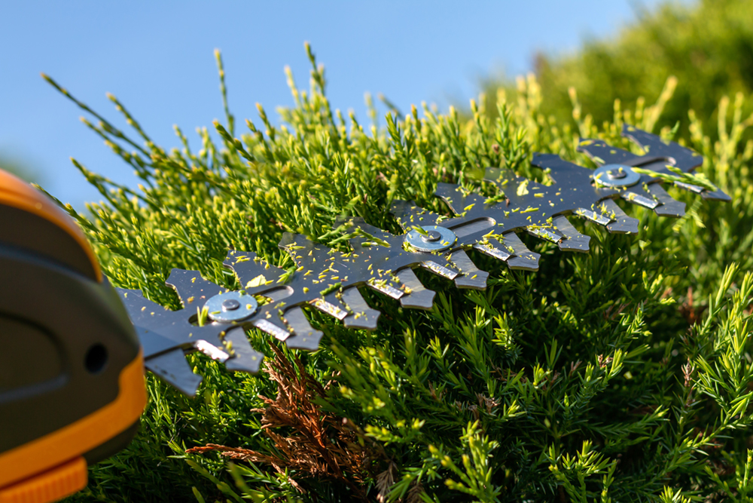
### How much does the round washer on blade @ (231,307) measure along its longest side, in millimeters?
16 millimeters

